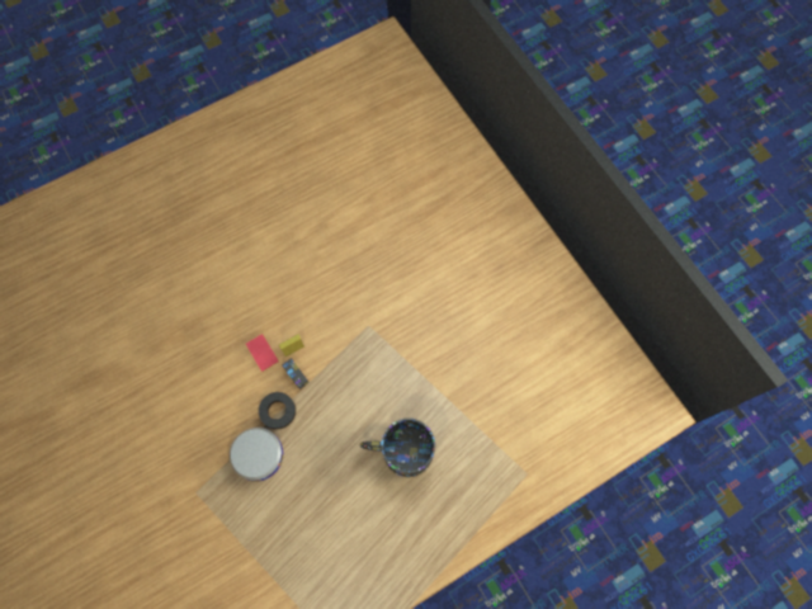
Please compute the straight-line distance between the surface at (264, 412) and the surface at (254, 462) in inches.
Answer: 3.4
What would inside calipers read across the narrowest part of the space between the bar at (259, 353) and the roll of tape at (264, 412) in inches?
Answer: 1.8
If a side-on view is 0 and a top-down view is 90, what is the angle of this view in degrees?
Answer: 70
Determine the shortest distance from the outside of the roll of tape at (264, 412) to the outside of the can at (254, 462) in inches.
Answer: 0.3
